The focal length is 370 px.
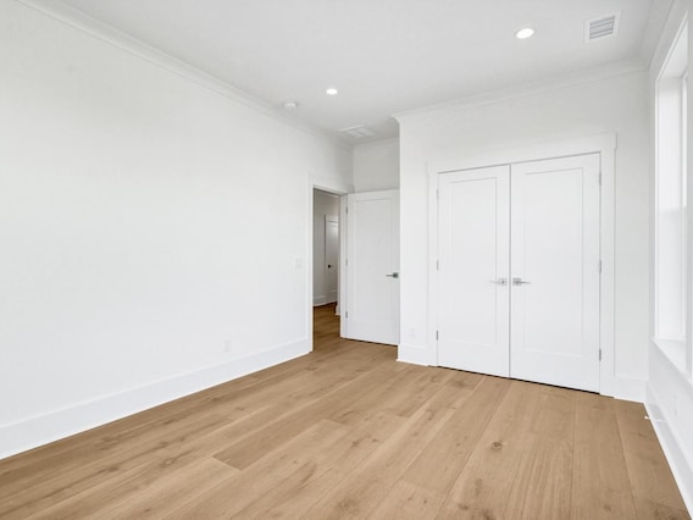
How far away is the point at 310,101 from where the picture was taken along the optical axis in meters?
3.91

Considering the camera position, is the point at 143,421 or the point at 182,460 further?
the point at 143,421

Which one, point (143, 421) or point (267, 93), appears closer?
point (143, 421)

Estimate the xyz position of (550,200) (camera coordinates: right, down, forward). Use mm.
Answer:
(1903, -551, 3444)

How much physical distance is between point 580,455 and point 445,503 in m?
1.03

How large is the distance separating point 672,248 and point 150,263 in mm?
3975

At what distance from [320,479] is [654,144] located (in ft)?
11.0

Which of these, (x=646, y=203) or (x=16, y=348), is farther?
(x=646, y=203)

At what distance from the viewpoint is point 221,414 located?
2830 millimetres

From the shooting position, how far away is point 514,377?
3631 millimetres

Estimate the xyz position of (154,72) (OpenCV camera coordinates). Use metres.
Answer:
(-1.55, -1.51, 2.98)

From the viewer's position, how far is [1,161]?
2.19m

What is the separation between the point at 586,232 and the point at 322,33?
277 centimetres

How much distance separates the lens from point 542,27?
8.62ft

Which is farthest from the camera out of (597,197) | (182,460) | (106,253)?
(597,197)

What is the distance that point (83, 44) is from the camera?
2.55 m

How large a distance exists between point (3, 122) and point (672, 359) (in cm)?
426

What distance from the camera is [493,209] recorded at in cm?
373

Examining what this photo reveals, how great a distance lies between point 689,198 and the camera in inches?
73.7

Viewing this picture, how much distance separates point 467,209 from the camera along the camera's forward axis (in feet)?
12.7

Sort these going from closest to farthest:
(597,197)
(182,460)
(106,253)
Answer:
1. (182,460)
2. (106,253)
3. (597,197)

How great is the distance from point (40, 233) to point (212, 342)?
5.28ft

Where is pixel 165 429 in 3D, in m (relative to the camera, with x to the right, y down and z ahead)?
(-1.27, 1.19, 2.59)
